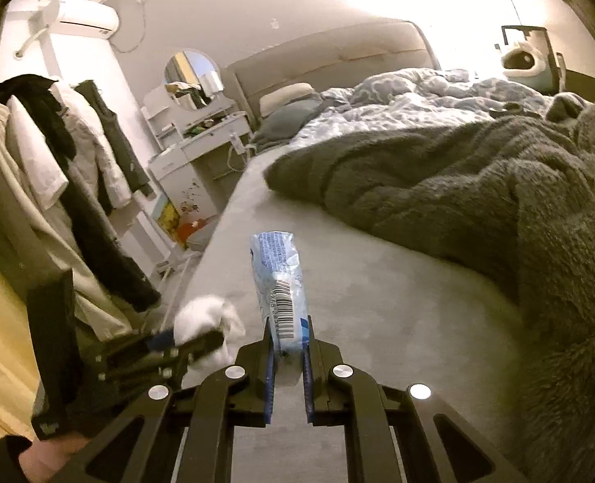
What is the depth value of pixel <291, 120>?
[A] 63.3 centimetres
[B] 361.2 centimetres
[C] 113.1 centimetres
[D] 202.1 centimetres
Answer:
[C]
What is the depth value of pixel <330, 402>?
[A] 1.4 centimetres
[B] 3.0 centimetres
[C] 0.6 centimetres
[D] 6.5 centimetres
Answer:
[D]
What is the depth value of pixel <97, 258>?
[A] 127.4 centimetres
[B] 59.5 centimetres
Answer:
[B]
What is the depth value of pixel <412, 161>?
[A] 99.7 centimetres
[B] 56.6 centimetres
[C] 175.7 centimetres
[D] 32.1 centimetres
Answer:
[D]
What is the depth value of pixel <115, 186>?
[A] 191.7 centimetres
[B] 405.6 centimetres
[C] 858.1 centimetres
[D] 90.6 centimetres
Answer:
[D]
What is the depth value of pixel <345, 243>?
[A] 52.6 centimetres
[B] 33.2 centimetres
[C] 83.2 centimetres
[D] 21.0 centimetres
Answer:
[B]
